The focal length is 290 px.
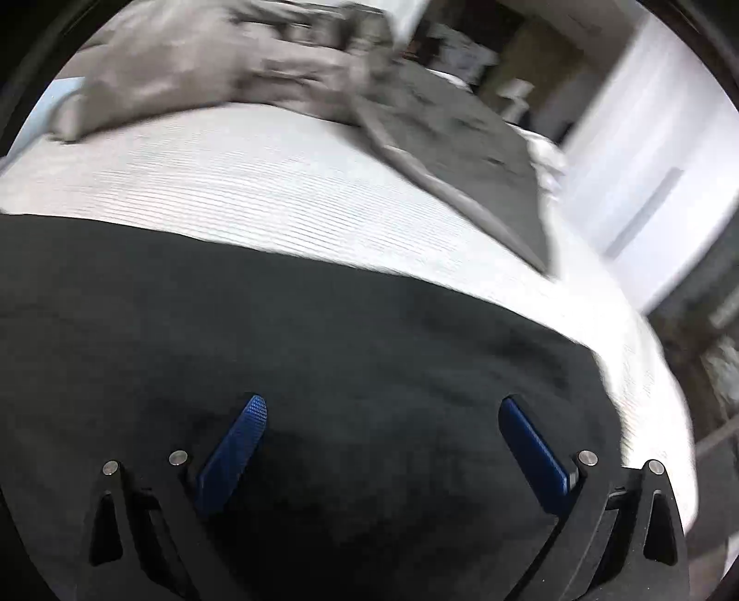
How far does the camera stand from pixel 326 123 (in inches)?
20.76

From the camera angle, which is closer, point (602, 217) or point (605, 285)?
point (605, 285)

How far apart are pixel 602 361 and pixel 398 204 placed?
1.229 ft

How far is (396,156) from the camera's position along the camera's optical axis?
0.45 m

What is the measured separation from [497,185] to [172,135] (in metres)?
0.63

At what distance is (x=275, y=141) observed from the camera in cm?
38.7

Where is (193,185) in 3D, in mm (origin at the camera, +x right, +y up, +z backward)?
(-224, 159, -253)

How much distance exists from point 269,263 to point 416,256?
16.0 centimetres

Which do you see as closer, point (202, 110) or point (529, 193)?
point (202, 110)

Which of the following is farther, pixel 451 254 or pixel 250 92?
pixel 250 92

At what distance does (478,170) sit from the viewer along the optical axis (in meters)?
0.50

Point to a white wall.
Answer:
(647, 162)

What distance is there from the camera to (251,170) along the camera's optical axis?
1.018ft

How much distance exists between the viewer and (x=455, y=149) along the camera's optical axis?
20.56 inches

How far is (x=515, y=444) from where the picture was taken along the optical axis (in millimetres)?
92

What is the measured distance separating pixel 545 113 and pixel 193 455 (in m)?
4.01

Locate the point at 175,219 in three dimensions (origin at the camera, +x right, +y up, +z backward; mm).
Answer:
(-205, 98, -212)

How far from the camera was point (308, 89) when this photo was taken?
0.52 meters
